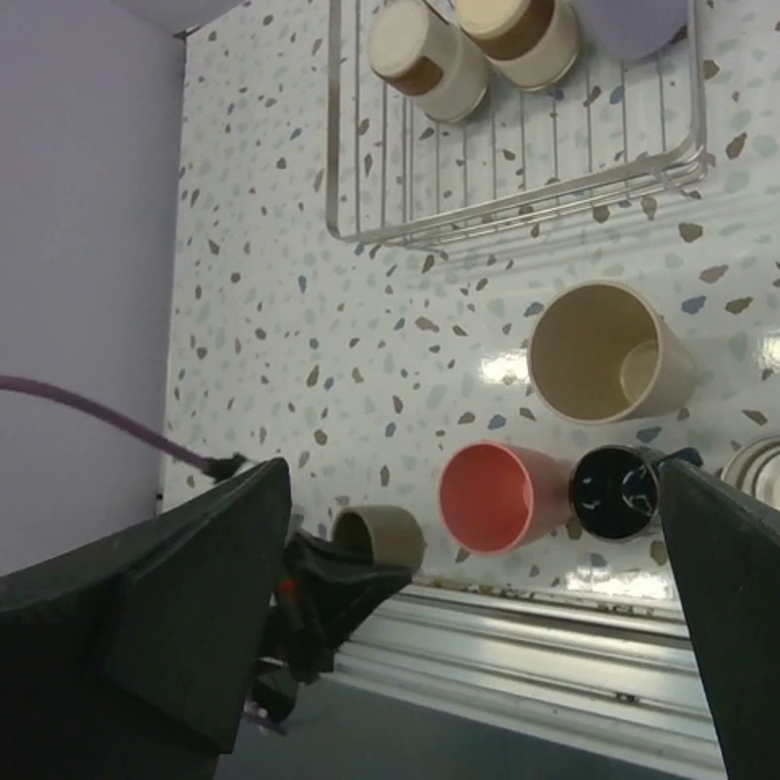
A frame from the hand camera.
Query: A person stands in front of the camera, facing it. Which of their hands, right or left, is farther from the black mug?
Result: right
Query: With zero at the image's left edge, would a horizontal ruler reading at the tan cup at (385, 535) exceed one at the black mug?
Result: no
Query: When the gripper slides sideways to push the tan cup, which side of the gripper leads, left or right, from the camera's view?
Result: left
